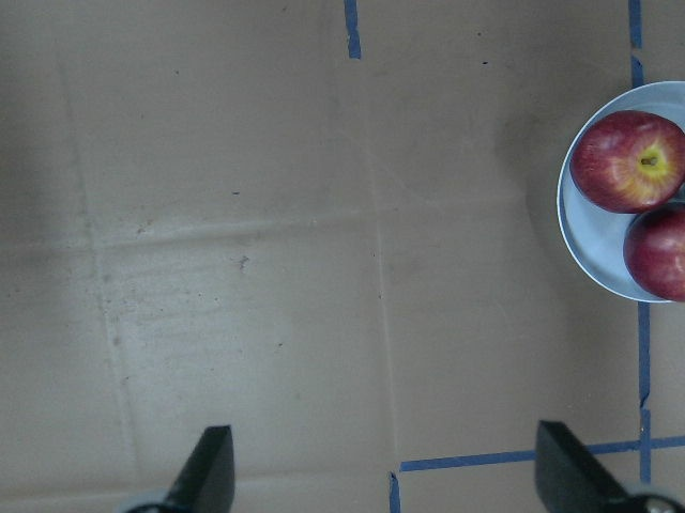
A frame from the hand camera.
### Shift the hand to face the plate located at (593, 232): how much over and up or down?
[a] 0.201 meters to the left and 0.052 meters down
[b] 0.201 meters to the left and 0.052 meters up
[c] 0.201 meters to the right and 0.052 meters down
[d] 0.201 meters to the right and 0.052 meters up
d

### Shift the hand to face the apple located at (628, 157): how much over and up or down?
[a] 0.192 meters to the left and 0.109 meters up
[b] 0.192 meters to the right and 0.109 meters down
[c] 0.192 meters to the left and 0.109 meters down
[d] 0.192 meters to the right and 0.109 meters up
d

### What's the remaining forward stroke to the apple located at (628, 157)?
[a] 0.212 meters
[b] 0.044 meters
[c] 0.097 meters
a

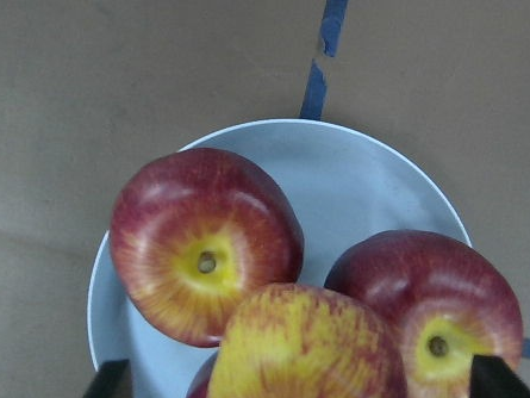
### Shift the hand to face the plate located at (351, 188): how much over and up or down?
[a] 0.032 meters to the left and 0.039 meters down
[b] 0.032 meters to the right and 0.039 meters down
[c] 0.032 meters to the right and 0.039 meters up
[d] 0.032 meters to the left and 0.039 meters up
c

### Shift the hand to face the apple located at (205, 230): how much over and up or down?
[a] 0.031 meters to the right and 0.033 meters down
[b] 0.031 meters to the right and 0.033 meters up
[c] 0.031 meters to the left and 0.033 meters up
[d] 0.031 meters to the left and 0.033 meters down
c

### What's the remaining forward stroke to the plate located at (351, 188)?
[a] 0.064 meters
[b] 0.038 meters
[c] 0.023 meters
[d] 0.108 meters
d

